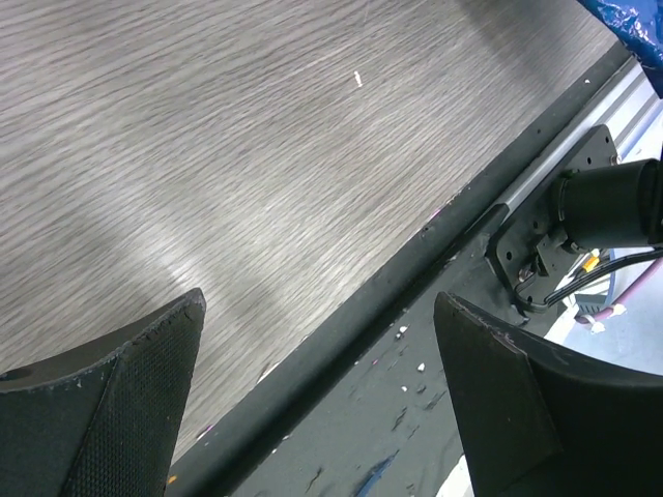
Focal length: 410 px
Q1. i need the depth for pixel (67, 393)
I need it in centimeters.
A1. Around 7 centimeters.

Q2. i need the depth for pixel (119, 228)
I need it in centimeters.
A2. Around 17 centimeters.

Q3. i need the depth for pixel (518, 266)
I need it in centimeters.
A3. Around 29 centimeters.

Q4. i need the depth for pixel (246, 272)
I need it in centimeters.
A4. Around 19 centimeters.

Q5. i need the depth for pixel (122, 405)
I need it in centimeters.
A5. Around 9 centimeters.

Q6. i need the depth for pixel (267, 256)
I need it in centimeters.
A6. Around 20 centimeters.

